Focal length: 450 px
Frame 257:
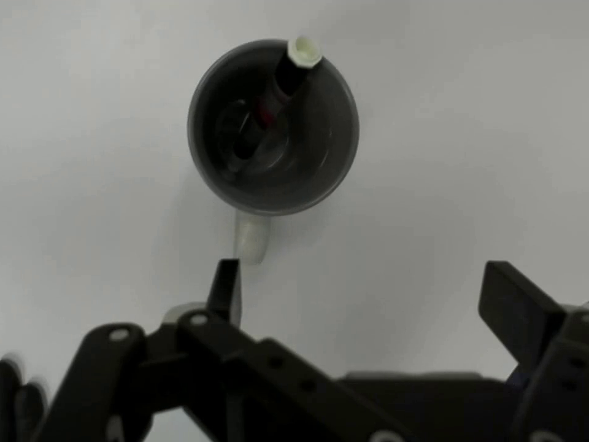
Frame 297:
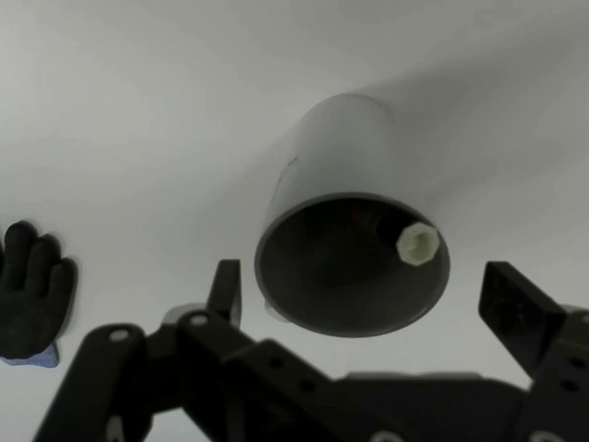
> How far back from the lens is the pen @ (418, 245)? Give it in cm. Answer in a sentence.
It's roughly 17.2cm from the lens.
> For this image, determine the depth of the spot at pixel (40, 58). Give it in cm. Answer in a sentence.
It's about 28.2cm away.
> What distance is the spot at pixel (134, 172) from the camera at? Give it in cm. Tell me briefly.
Around 32.9cm.
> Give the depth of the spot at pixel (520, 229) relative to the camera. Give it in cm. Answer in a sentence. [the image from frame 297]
The depth is 33.9cm.
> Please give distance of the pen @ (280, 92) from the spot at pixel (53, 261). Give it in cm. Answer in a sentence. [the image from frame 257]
They're about 22.4cm apart.
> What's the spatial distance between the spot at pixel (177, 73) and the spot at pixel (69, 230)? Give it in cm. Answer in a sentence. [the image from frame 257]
That's roughly 14.1cm.
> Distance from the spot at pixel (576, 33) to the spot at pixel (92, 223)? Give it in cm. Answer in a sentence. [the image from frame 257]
They're about 42.2cm apart.
